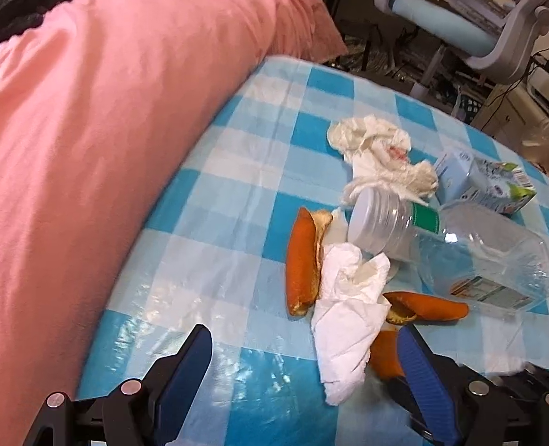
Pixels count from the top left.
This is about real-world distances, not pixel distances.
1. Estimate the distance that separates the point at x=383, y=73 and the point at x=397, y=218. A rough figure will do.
140 centimeters.
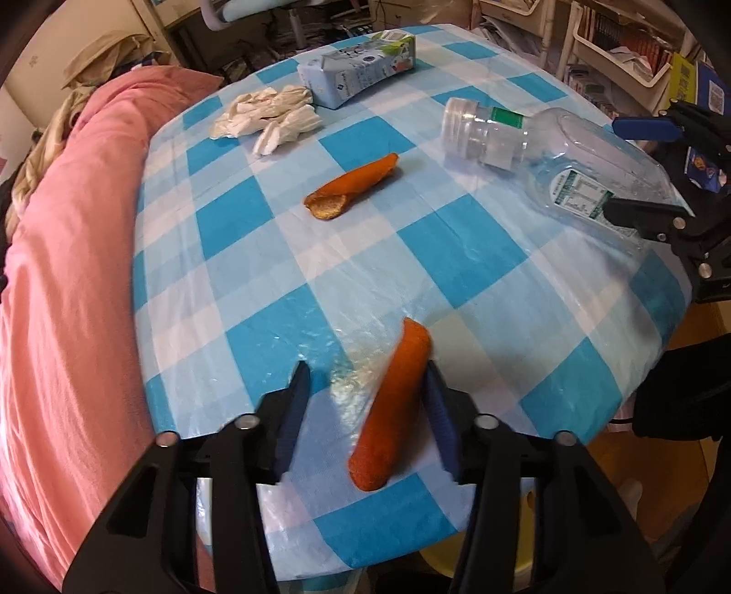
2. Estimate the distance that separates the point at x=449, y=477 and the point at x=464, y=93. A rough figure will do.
30 centimeters.
